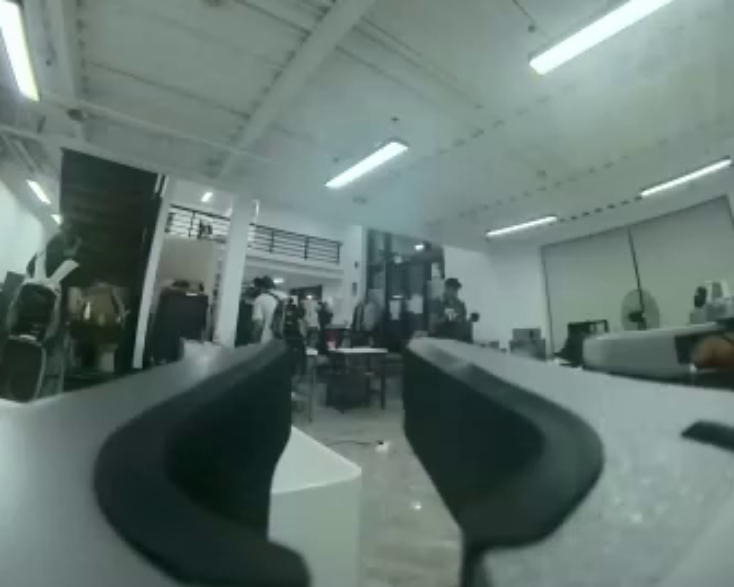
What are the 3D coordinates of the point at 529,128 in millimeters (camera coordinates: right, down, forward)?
(1640, -1530, 2789)

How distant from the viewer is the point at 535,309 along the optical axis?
5.603 meters

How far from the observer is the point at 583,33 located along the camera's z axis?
4.187 ft

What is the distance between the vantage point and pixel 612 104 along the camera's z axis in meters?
2.331

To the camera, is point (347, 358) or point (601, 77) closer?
point (601, 77)

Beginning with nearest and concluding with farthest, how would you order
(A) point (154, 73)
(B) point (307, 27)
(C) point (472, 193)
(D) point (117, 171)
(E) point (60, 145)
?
(B) point (307, 27) → (A) point (154, 73) → (E) point (60, 145) → (D) point (117, 171) → (C) point (472, 193)

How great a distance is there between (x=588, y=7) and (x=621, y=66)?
77.7 cm

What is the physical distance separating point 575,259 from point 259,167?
5.587 metres

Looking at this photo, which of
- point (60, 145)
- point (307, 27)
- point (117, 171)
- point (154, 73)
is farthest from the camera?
point (117, 171)

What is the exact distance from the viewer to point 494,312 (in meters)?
5.919

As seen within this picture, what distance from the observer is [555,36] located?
163.4 centimetres

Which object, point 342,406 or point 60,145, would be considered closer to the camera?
point 60,145

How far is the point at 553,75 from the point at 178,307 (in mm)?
4463

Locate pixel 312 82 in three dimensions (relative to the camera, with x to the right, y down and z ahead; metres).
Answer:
(-0.430, -1.625, 2.183)

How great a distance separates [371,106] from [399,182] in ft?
5.472

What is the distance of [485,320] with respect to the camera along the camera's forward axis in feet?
19.597

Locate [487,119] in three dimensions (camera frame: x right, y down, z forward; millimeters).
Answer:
(1157, -1552, 2673)

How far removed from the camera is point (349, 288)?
5426 mm

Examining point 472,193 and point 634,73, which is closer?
point 634,73

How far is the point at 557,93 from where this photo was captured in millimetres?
2238

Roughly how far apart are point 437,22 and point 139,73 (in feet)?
7.901

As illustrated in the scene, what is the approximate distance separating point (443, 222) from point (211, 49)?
430.4 cm

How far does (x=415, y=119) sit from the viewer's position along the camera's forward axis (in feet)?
8.817
